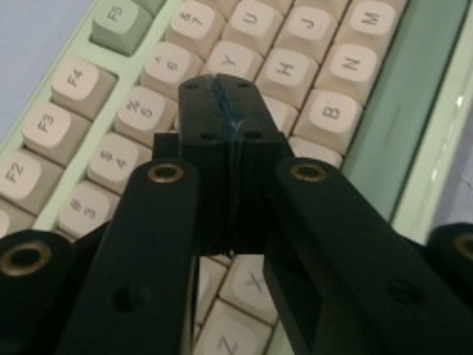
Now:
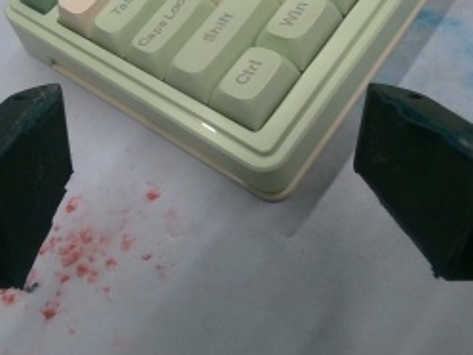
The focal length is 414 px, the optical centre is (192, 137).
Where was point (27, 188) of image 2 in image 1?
on the gripper
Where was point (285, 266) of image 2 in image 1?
out of view
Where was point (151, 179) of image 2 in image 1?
out of view
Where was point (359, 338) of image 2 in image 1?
out of view
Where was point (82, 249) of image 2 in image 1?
out of view
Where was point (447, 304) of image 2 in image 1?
out of view
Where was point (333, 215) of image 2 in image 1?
out of view
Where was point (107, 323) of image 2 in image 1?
out of view
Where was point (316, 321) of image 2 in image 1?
out of view
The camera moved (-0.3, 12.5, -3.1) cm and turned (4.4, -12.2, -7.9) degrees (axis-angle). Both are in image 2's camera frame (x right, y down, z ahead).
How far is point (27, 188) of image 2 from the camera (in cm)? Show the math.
In image 1: it moves with the camera, so can't triangulate
Depth ≈ 8.3 cm
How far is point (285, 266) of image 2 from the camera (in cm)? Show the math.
In image 1: out of view, so can't triangulate
Depth ≈ 11.7 cm
